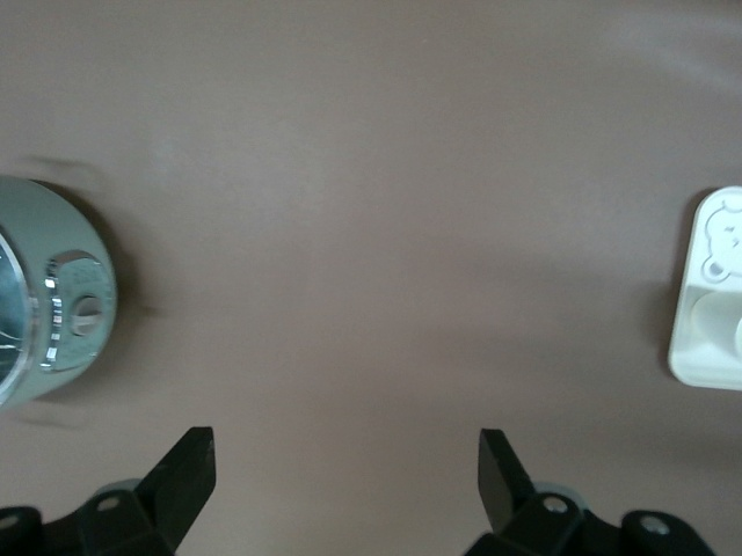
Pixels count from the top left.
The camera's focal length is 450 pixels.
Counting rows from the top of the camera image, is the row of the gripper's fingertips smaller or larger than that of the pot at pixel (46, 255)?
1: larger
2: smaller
1
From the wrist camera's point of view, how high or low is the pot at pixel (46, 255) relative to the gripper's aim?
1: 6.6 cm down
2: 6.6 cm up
2
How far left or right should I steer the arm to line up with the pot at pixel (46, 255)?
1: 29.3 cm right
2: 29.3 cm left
2
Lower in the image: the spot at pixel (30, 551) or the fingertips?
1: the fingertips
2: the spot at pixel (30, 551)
2
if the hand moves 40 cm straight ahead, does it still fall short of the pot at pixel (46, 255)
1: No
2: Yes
1
